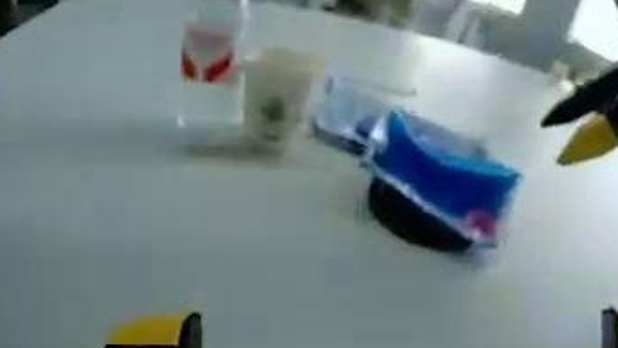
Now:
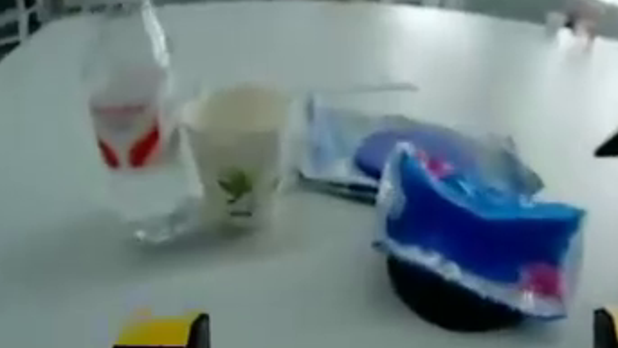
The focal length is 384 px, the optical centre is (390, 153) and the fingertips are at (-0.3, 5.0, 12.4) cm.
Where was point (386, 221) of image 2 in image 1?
[374, 153]
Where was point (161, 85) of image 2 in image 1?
[239, 30]
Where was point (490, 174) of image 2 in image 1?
[459, 150]
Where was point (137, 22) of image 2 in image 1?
out of view
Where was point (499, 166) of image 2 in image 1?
[470, 154]
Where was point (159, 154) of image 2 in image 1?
[226, 77]
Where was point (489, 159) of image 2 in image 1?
[462, 146]
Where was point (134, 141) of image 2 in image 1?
[211, 62]
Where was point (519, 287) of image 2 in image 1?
[465, 223]
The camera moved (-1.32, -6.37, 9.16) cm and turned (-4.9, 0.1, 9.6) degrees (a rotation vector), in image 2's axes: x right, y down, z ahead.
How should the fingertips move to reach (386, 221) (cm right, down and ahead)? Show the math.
Match in image 1: (374, 153)
Lens distortion: small
With the camera's turn undone = (374, 153) rotated by (4.9, -0.1, -9.6) degrees = (371, 123)
Shift in y = 123 - 221 = -98 px
Pixels from centre = 123 - 153 = -30 px
Depth = (focal length * move down - pixels from centre * move ahead) / shift = (384 * (-6.37) - (-30) * 9.16) / (-98) = (-2446.08 - (-274.8)) / (-98) = -2171.28 / (-98) = 22.2 cm
Right of the camera = (x - centre x) * depth / focal length = (386 - 390) * 22.2 / 384 = -0.2 cm
Down from the camera = (y - centre y) * depth / focal length = (221 - 153) * 22.2 / 384 = 3.9 cm
From the fingertips = (right, down, depth) - fingertips = (-0.2, 3.9, 22.2) - (-0.3, 5.0, 12.4) = (0.1, -1.1, 9.8) cm
Would closing now pinch that exact spot? no
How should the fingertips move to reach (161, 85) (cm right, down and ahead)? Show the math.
Match in image 1: (239, 30)
Lens distortion: too large to triangulate
Estimated depth ≈ 17.9 cm
Right of the camera ≈ -12.4 cm
Down from the camera ≈ -3.7 cm
From the fingertips = (right, down, depth) - fingertips = (-12.4, -3.7, 17.9) - (-0.3, 5.0, 12.4) = (-12.1, -8.7, 5.5) cm
Would closing now pinch that exact spot? no
